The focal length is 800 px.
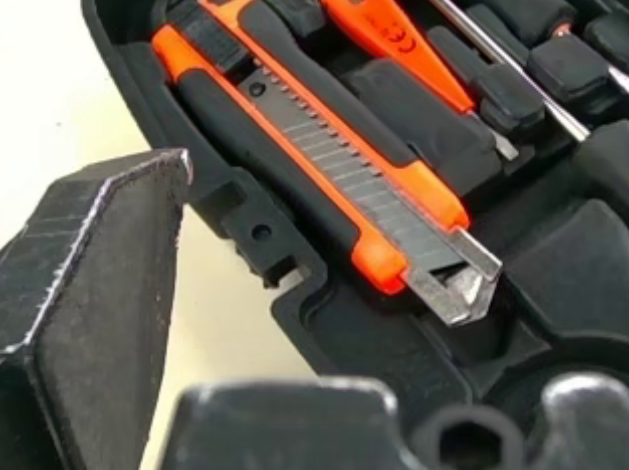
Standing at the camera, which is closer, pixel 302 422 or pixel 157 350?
pixel 302 422

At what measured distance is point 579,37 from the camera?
234 millimetres

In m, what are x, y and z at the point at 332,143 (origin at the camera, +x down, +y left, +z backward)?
(-0.025, -0.005, -0.212)

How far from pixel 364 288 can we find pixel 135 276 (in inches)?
4.50

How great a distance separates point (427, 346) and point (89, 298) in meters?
0.126

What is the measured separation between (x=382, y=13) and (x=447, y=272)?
0.093 metres

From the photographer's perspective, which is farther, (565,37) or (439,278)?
(565,37)

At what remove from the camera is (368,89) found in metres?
0.224

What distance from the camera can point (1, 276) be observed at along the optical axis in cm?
6.8

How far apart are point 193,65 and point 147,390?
0.163m

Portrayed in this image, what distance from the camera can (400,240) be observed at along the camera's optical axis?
19.2cm

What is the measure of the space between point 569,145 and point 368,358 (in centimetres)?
8.4

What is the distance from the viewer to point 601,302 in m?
0.185

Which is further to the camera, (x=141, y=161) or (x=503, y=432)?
(x=141, y=161)

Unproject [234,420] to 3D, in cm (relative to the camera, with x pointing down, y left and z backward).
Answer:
(1.1, 0.5, -5.1)

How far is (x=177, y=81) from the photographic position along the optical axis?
9.29 inches

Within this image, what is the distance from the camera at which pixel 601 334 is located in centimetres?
18.2

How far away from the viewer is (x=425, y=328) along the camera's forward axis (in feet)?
0.623

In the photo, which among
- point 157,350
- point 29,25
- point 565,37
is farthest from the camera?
point 29,25

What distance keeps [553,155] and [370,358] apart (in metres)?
0.079

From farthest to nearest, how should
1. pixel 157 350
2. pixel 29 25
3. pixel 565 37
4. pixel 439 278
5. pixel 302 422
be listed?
pixel 29 25 → pixel 565 37 → pixel 439 278 → pixel 157 350 → pixel 302 422

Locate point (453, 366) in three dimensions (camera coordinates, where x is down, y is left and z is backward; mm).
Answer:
(30, -32, -185)

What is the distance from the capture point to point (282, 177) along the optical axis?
209 millimetres
